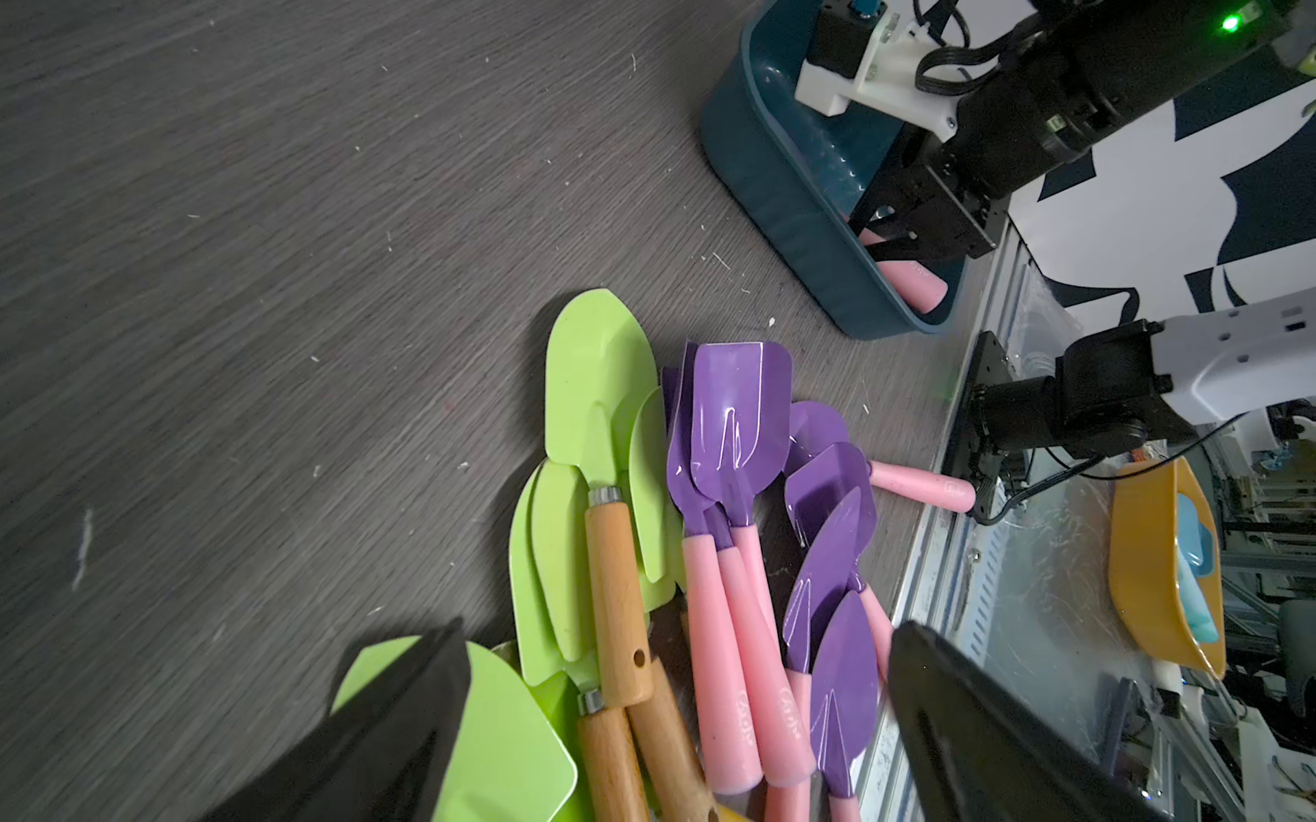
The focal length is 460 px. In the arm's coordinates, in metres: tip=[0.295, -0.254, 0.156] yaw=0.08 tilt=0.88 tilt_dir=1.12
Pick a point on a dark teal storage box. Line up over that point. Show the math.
Dark teal storage box: at (797, 161)
Going straight down, the gripper lands at: (519, 590)
Error right in the picture: about 0.138 m
Error up in the picture: about 0.228 m
Picture right, in the arm's axes = (cos(yaw), sin(yaw)) = (cos(0.08), sin(0.08)) = (0.997, 0.080)
Picture up, in the arm's axes = (-sin(yaw), cos(yaw)) = (-0.080, 0.997)
Move = error right * picture right + error up * picture up = 0.138 * (0.997, 0.080) + 0.228 * (-0.080, 0.997) = (0.119, 0.238) m
New position = tip + move = (0.295, -0.254) + (0.119, 0.238) = (0.414, -0.016) m
Distance to move = sqrt(0.119^2 + 0.238^2) = 0.266 m
Lined up before the move (within 0.02 m)? 0.266 >= 0.02, so no
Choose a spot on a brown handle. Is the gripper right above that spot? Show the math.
Brown handle: at (614, 572)
Going straight down, the gripper lands at: (519, 590)
Error right in the picture: about 0.038 m
Error up in the picture: about 0.006 m
Picture right, in the arm's axes = (cos(yaw), sin(yaw)) = (cos(0.08), sin(0.08)) = (0.997, 0.080)
Picture up, in the arm's axes = (-sin(yaw), cos(yaw)) = (-0.080, 0.997)
Move = error right * picture right + error up * picture up = 0.038 * (0.997, 0.080) + 0.006 * (-0.080, 0.997) = (0.037, 0.009) m
New position = tip + move = (0.295, -0.254) + (0.037, 0.009) = (0.332, -0.245) m
Distance to move = sqrt(0.037^2 + 0.009^2) = 0.038 m
Lined up (within 0.02 m)? 0.038 >= 0.02, so no
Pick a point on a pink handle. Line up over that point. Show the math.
Pink handle: at (733, 772)
Going straight down, the gripper lands at: (519, 590)
Error right in the picture: about 0.086 m
Error up in the picture: about -0.069 m
Picture right, in the arm's axes = (cos(yaw), sin(yaw)) = (cos(0.08), sin(0.08)) = (0.997, 0.080)
Picture up, in the arm's axes = (-sin(yaw), cos(yaw)) = (-0.080, 0.997)
Move = error right * picture right + error up * picture up = 0.086 * (0.997, 0.080) + (-0.069) * (-0.080, 0.997) = (0.091, -0.062) m
New position = tip + move = (0.295, -0.254) + (0.091, -0.062) = (0.386, -0.316) m
Distance to move = sqrt(0.091^2 + (-0.062)^2) = 0.110 m
Lined up before the move (within 0.02 m)? 0.110 >= 0.02, so no
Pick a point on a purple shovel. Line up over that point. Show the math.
Purple shovel: at (843, 703)
Going straight down, the gripper lands at: (519, 590)
Error right in the picture: about 0.213 m
Error up in the picture: about -0.078 m
Picture right, in the arm's axes = (cos(yaw), sin(yaw)) = (cos(0.08), sin(0.08)) = (0.997, 0.080)
Picture up, in the arm's axes = (-sin(yaw), cos(yaw)) = (-0.080, 0.997)
Move = error right * picture right + error up * picture up = 0.213 * (0.997, 0.080) + (-0.078) * (-0.080, 0.997) = (0.219, -0.061) m
New position = tip + move = (0.295, -0.254) + (0.219, -0.061) = (0.514, -0.315) m
Distance to move = sqrt(0.219^2 + (-0.061)^2) = 0.227 m
Lined up before the move (within 0.02 m)? 0.227 >= 0.02, so no
